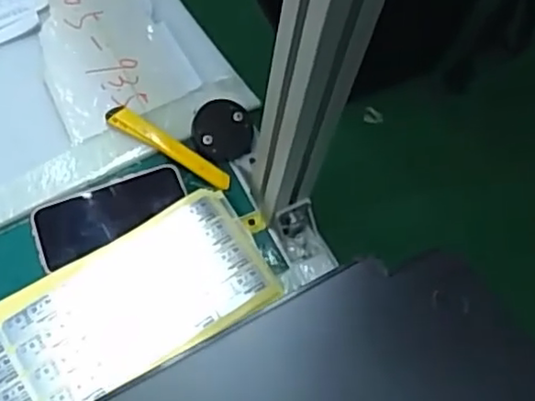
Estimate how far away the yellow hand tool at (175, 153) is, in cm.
63.9
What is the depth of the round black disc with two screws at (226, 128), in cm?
64.0
